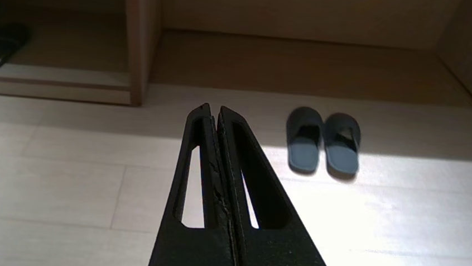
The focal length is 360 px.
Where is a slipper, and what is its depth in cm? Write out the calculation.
Position in the image: (306, 119)
Edge pixels: (286, 138), (319, 140)
Span in the image = √((319 − 286)² + (140 − 138)²) = 33 px
Actual span ≈ 9.5 cm
Depth = focal length × actual span / span in the image = 360 × 9.5 / 33 = 103.6 cm
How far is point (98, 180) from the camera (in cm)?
94.5
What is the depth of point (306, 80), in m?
1.323
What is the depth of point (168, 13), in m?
1.506
